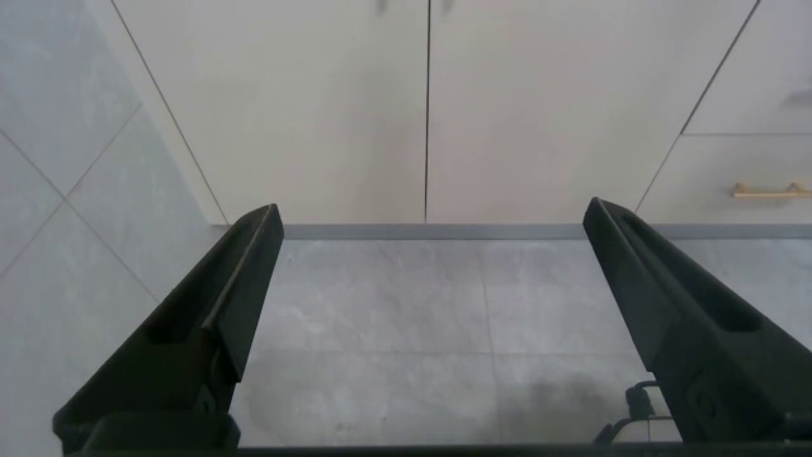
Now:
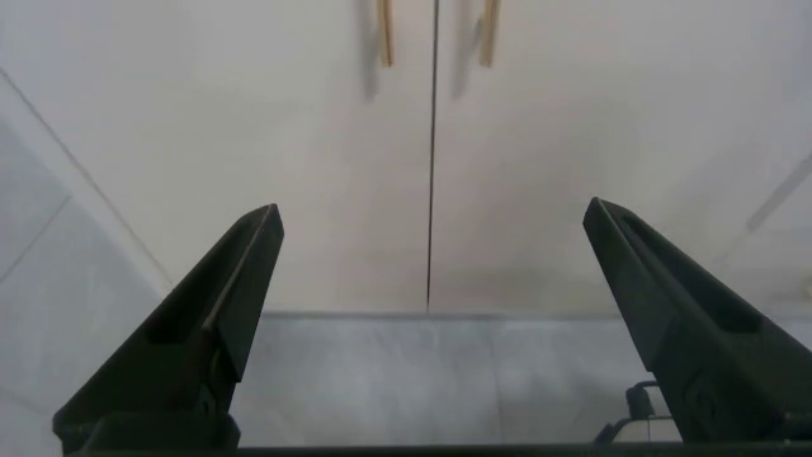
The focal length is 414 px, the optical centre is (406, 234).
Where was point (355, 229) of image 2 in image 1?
[368, 132]
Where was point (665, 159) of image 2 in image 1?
[605, 65]
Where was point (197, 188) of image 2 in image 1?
[246, 91]
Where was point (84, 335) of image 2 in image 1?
[151, 216]
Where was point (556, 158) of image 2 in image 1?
[522, 63]
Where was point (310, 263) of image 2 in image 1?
[329, 167]
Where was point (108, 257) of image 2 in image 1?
[167, 158]
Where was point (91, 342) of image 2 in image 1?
[155, 223]
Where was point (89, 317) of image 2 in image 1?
[154, 202]
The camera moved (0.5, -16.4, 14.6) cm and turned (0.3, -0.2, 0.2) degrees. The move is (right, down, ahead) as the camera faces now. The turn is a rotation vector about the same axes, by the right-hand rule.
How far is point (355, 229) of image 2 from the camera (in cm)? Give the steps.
In image 1: (368, 132)
Lens distortion: small
With the camera's turn undone = (368, 132) rotated by (-0.3, 0.2, -0.2) degrees = (369, 134)
Shift in y = 134 - 229 = -95 px
Pixels from centre = 134 - 234 = -100 px
Depth = (focal length * move down - pixels from centre * move ahead) / shift = (414 * (-16.4) - (-100) * 14.6) / (-95) = (-6789.6 - (-1460)) / (-95) = -5329.6 / (-95) = 56.1 cm
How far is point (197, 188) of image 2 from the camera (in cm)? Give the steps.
In image 1: (246, 91)
Lens distortion: small
With the camera's turn undone = (246, 91) rotated by (-0.3, 0.2, -0.2) degrees = (247, 94)
Shift in y = 94 - 188 = -94 px
Pixels from centre = 94 - 234 = -140 px
Depth = (focal length * move down - pixels from centre * move ahead) / shift = (414 * (-16.4) - (-140) * 14.6) / (-94) = (-6789.6 - (-2044)) / (-94) = -4745.6 / (-94) = 50.5 cm
